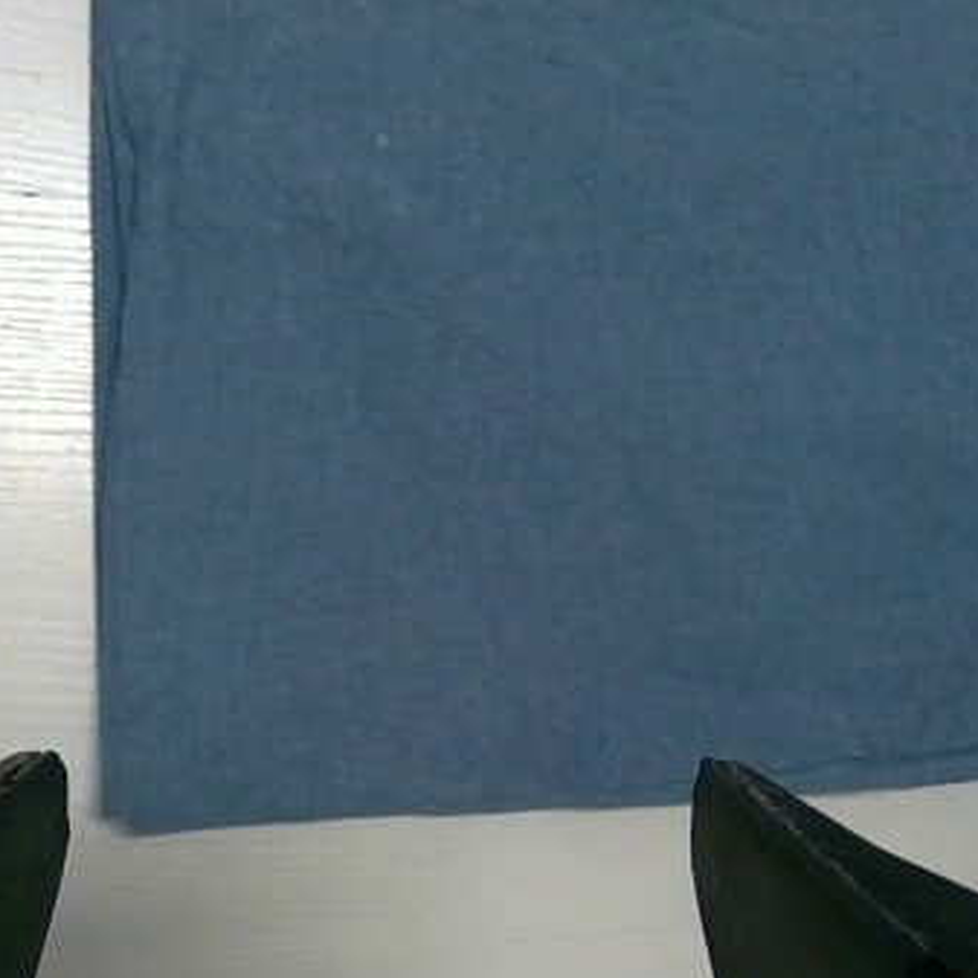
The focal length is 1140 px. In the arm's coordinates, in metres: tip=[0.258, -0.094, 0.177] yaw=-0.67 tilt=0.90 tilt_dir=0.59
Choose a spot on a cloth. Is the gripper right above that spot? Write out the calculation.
Cloth: pixel (805, 361)
Spot straight below the gripper: (175, 692)
Gap right in the picture ≈ 0.192 m
Gap up in the picture ≈ 0.100 m
Picture right, in the arm's axes = (cos(yaw), sin(yaw)) = (cos(-0.67), sin(-0.67)) = (0.784, -0.621)
Picture up, in the arm's axes = (-sin(yaw), cos(yaw)) = (0.621, 0.784)
Move = gap right · picture right + gap up · picture up = 0.192 · (0.784, -0.621) + 0.100 · (0.621, 0.784) = (0.213, -0.041) m
Goal = tip + move = (0.258, -0.094) + (0.213, -0.041) = (0.471, -0.135) m
Distance to move = √(0.213² + (-0.041)²) = 0.217 m
Lined up (within 0.02 m)? 0.217 ≥ 0.02, so no
